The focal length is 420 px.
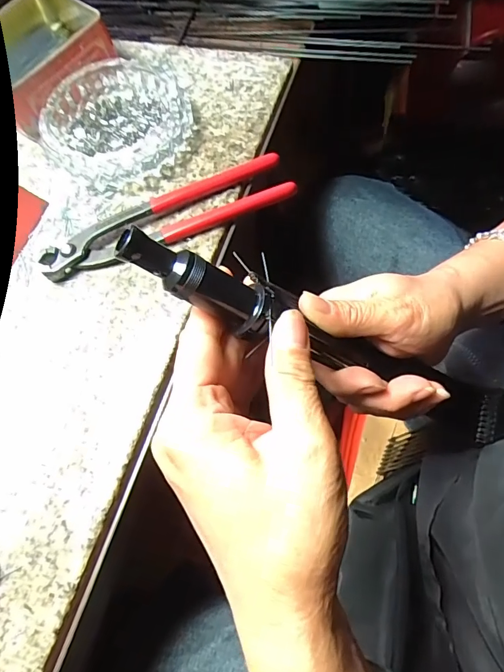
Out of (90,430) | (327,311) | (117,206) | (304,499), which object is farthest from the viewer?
(117,206)

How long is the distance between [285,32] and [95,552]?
48.5cm

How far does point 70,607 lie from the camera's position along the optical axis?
23.8cm

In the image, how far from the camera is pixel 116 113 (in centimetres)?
37.3

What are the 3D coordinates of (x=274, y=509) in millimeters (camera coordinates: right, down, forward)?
(8, 59, 142)

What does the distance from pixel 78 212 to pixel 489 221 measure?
967 millimetres

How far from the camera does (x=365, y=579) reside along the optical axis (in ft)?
1.195

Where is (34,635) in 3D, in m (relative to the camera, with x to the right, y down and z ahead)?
(-0.119, 0.164, 0.233)

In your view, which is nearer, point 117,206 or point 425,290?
point 425,290

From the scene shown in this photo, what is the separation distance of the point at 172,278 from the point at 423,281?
0.145m

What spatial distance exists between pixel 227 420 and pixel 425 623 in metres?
0.300

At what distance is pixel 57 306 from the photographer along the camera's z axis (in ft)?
1.027

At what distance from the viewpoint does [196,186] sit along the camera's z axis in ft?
1.079

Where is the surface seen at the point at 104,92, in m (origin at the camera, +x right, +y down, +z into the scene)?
(-0.133, -0.220, 0.379)

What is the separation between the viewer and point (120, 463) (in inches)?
10.39

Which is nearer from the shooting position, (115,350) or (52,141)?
(115,350)

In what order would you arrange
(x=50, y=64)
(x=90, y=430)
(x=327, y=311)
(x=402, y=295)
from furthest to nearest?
(x=50, y=64)
(x=90, y=430)
(x=402, y=295)
(x=327, y=311)

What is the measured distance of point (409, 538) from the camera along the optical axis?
1.237ft

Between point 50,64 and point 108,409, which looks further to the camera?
point 50,64

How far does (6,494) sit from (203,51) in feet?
1.355

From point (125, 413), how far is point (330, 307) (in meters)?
0.154

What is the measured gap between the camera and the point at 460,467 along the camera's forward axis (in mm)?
315

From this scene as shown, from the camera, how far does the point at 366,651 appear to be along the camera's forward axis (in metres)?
0.322
